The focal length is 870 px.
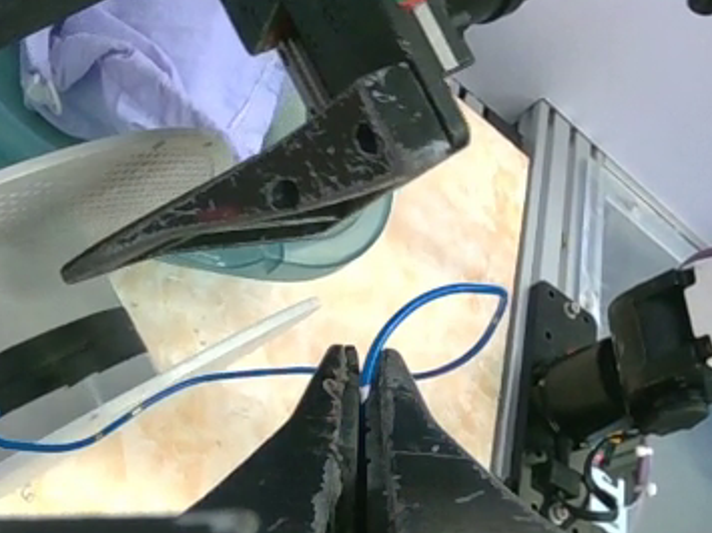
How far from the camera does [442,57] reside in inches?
7.33

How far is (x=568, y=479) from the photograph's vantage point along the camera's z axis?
596 mm

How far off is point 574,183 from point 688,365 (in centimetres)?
31.3

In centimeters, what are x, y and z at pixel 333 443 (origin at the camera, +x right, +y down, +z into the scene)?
(-0.3, 2.1, 10.1)

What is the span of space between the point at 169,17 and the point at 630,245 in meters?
0.521

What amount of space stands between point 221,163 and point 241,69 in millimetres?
190

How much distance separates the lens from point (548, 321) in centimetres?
66.0

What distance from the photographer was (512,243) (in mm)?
694

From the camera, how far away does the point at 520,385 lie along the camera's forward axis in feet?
2.027

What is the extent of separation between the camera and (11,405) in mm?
258

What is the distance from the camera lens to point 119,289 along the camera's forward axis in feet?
1.477

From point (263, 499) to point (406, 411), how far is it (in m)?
0.033

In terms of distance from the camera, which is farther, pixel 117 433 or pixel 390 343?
pixel 390 343

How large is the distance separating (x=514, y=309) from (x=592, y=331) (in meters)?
0.078

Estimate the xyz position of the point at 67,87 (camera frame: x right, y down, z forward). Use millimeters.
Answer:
(-146, -91, 438)

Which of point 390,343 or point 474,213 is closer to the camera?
point 390,343

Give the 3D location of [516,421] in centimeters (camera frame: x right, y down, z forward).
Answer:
(11.1, 10.7, 59.9)

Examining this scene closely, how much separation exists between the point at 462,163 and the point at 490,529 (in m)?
0.632

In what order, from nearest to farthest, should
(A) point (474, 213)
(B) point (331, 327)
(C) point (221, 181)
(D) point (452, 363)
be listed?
(C) point (221, 181)
(B) point (331, 327)
(D) point (452, 363)
(A) point (474, 213)

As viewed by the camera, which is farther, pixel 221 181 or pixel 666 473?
pixel 666 473

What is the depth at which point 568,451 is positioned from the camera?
0.605 m

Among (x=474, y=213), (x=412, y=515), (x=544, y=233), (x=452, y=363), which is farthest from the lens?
(x=544, y=233)

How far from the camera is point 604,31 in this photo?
0.751 meters
